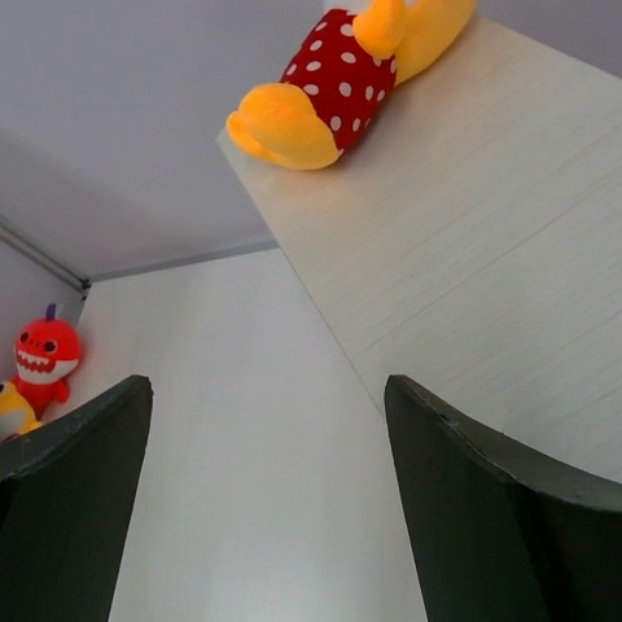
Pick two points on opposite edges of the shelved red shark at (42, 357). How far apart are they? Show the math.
Physical size: about 12.8 cm
Endpoints: (21, 332), (68, 387)
Apparent size = sqrt((68 - 21)^2 + (387 - 332)^2) = 72 px
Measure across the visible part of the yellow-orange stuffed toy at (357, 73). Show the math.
Physical size: about 5.8 cm
Endpoints: (313, 30), (382, 98)
Apparent size = sqrt((382 - 313)^2 + (98 - 30)^2) = 97 px
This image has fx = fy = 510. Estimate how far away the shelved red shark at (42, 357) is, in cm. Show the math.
Depth = focal length * physical size / apparent size = 510 * 12.8 / 72 = 90.7 cm
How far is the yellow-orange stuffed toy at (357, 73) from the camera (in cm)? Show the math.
Depth = focal length * physical size / apparent size = 510 * 5.8 / 97 = 30.5 cm
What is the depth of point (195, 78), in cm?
61.5
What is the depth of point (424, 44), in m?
0.305
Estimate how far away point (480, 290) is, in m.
0.243
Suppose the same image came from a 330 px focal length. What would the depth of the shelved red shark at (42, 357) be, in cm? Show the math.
Depth = focal length * physical size / apparent size = 330 * 12.8 / 72 = 58.7 cm
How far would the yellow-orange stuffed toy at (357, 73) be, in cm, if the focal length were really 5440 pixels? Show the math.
Depth = focal length * physical size / apparent size = 5440 * 5.8 / 97 = 325.3 cm
